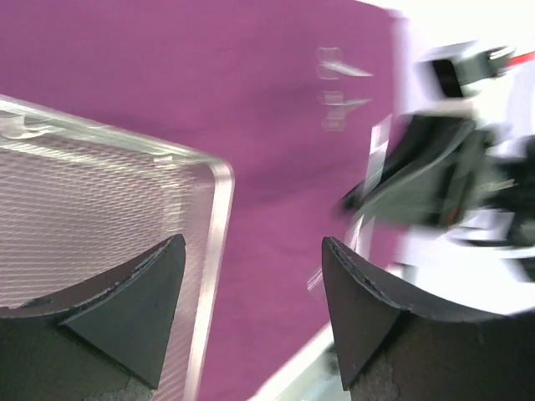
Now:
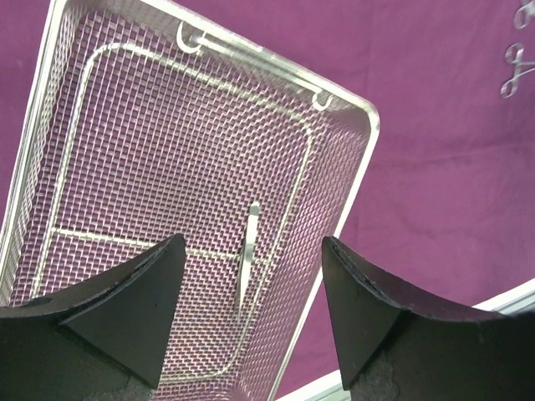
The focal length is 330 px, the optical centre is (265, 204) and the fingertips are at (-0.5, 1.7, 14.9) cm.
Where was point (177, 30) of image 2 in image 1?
[18, 121]
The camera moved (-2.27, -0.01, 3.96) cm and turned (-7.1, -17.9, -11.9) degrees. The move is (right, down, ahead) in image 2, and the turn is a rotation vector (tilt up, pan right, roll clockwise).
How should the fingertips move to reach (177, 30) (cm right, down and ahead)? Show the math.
In image 1: (18, 121)
Lens distortion: small
With the camera's turn undone = (18, 121) rotated by (7.1, 17.9, 11.9) degrees = (167, 58)
Disparity in y = 58 - 30 = 28 px
Pixels from centre = 58 - 204 = -146 px
Depth = (focal length · move down - pixels from centre · move ahead) / disparity = (330 · (-0.01) - (-146) · 3.96) / 28 = (-3.3 - (-578.16)) / 28 = 574.86 / 28 = 20.5 cm
Right of the camera = (x - centre x) · depth / focal length = (177 - 265) · 20.5 / 330 = -5.5 cm
Down from the camera = (y - centre y) · depth / focal length = (30 - 204) · 20.5 / 330 = -10.8 cm
From the fingertips = (right, down, depth) - fingertips = (-5.5, -10.8, 20.5) - (-0.5, 1.7, 14.9) = (-5.0, -12.5, 5.6) cm
Would closing now pinch that exact spot? no
